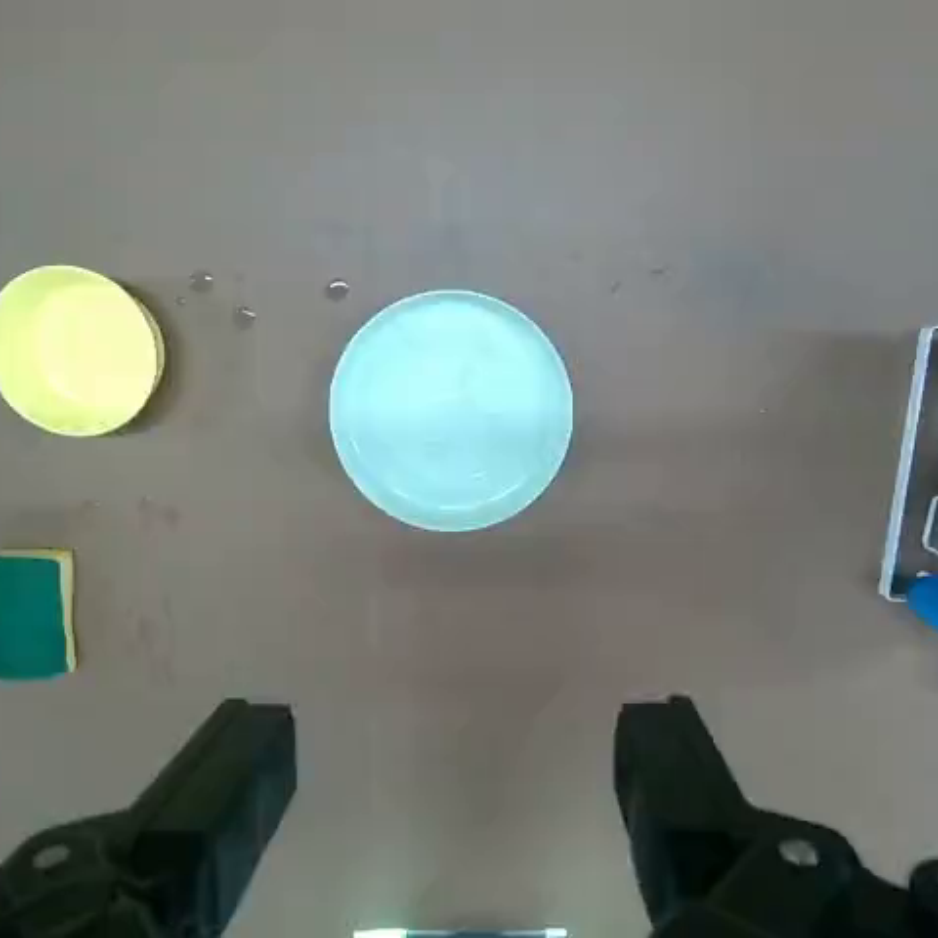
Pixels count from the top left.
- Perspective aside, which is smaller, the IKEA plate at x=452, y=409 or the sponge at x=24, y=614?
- the sponge
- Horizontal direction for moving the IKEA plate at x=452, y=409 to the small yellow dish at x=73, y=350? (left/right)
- left
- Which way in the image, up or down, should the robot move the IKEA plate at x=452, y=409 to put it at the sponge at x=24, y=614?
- down
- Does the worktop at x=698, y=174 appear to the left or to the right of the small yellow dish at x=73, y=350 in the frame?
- right
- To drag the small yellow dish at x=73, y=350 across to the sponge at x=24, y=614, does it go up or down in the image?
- down
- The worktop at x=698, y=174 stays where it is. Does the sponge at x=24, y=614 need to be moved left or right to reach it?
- right
